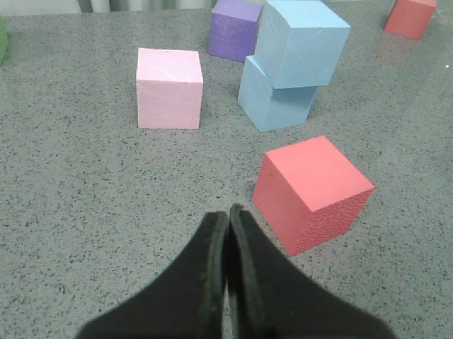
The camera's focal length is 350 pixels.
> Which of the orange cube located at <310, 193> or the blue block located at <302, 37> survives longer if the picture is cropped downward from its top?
the orange cube
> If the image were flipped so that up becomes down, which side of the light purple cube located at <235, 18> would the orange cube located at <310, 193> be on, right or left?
right
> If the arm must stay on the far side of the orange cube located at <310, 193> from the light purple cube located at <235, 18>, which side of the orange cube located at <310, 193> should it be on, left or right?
right
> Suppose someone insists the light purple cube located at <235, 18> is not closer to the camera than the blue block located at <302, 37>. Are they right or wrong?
right
